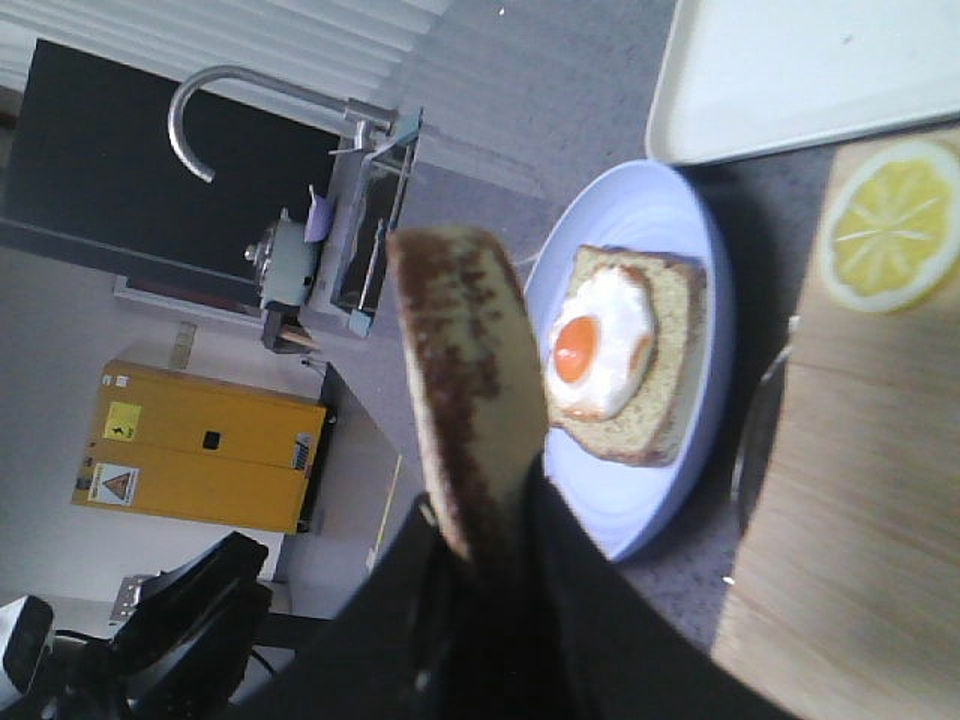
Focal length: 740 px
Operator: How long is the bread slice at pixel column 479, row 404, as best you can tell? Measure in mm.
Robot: around 54 mm
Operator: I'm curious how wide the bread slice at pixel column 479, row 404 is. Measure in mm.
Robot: around 20 mm
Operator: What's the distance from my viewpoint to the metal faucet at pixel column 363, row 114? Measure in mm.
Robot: around 1392 mm
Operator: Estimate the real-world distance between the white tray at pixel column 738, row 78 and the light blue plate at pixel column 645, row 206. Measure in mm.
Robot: around 77 mm
